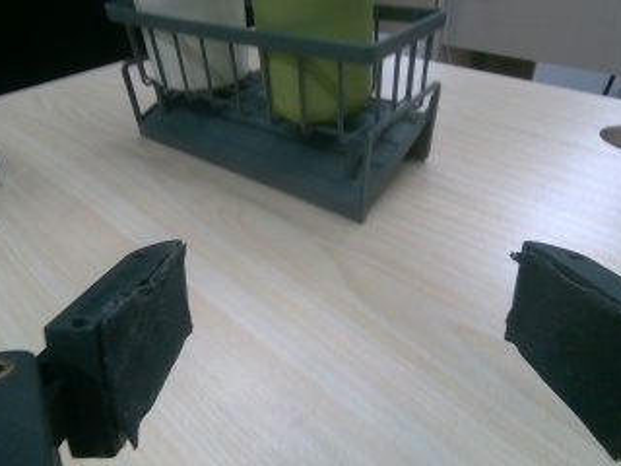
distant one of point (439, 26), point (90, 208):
point (90, 208)
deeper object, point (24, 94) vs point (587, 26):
point (587, 26)
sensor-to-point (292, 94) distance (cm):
25.3
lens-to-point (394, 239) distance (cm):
25.1
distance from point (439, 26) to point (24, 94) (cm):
45.3
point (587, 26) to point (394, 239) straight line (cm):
155.7
